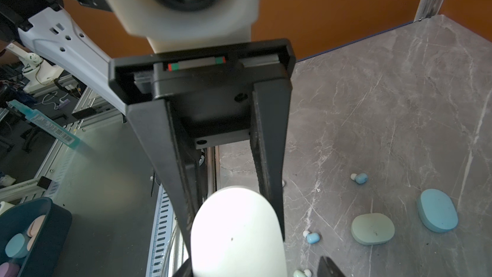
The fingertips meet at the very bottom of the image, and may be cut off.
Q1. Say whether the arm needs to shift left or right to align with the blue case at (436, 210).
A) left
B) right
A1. B) right

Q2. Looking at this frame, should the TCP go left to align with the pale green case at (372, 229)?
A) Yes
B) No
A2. B) No

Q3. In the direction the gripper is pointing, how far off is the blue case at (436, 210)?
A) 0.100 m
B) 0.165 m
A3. B) 0.165 m

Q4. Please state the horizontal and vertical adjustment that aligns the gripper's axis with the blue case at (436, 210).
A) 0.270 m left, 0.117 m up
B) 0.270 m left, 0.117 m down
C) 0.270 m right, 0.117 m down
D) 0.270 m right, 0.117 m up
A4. C) 0.270 m right, 0.117 m down

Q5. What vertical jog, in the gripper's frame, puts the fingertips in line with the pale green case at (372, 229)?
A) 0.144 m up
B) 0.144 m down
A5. B) 0.144 m down

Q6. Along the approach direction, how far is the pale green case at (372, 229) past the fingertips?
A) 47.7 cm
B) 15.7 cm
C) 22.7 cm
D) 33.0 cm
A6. B) 15.7 cm

